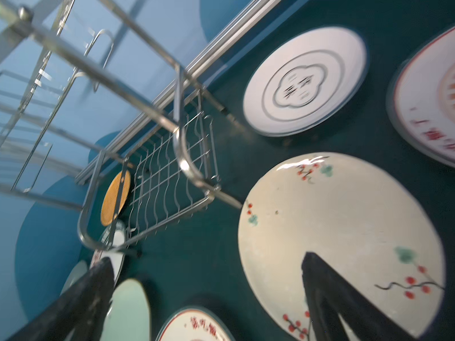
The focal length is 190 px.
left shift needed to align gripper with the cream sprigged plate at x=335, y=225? No
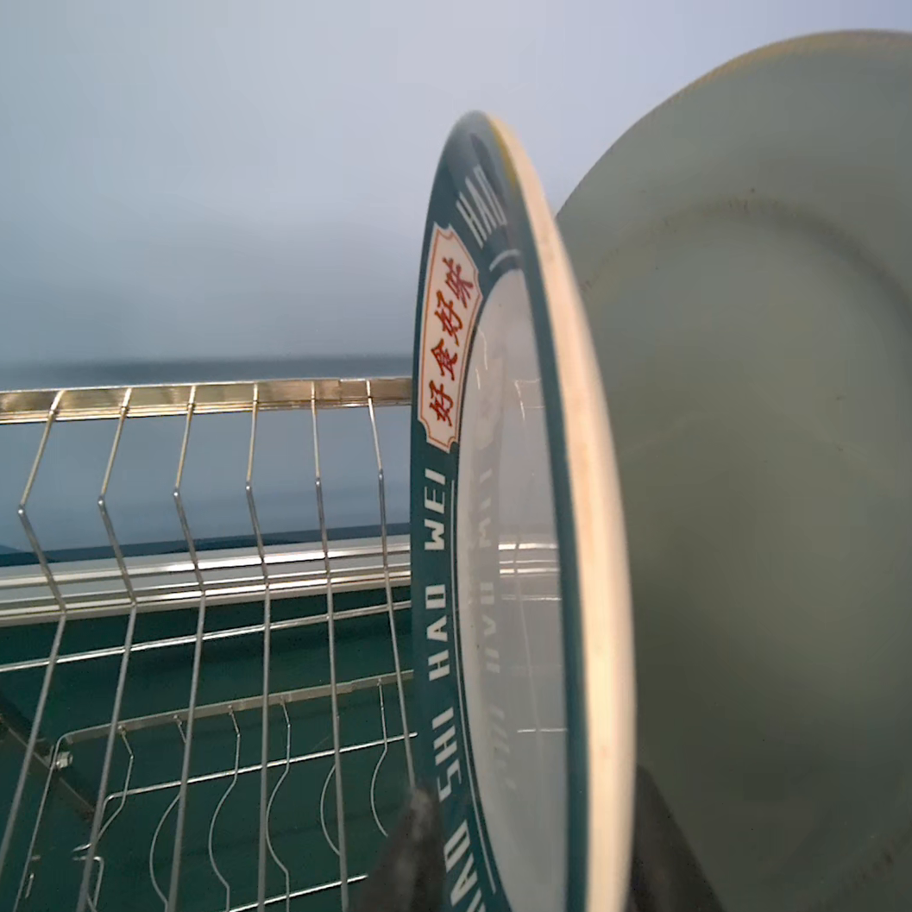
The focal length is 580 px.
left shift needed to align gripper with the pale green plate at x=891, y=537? No
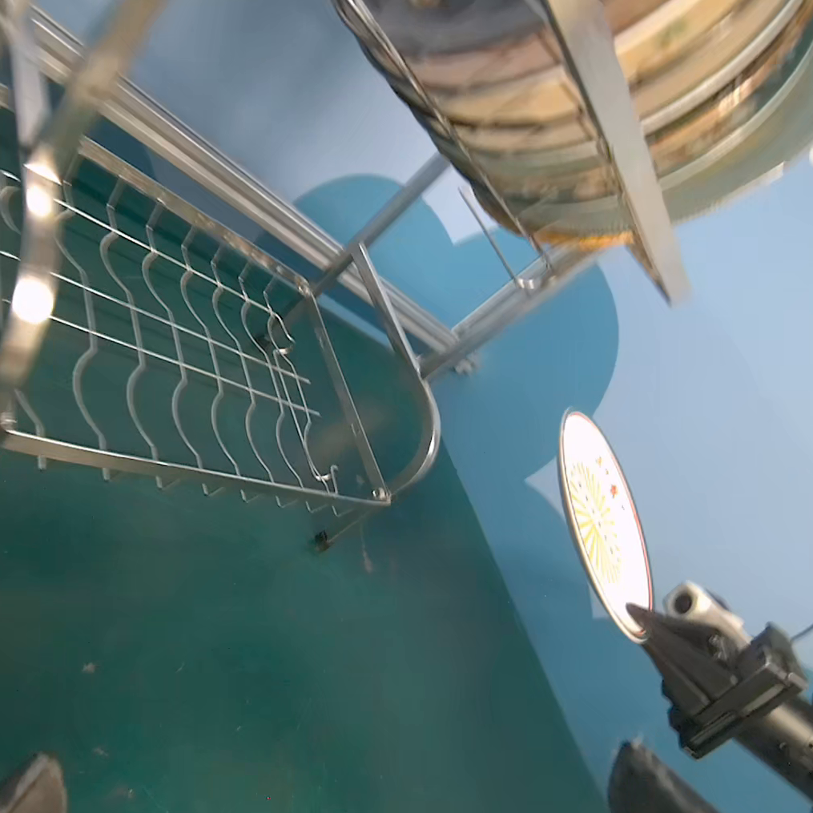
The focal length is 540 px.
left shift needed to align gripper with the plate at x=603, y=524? No
